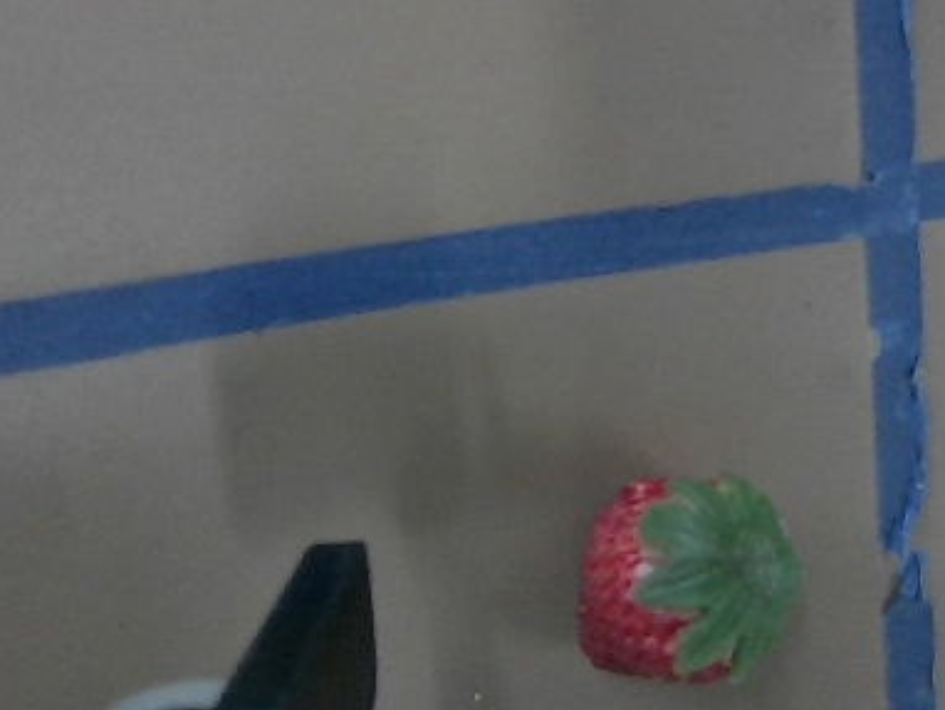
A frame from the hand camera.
the strawberry at pixel [693, 570] distance from lens (centimeters) ... 16.2
gripper opening for the strawberry at pixel [693, 570] (centimeters) ... 3.2
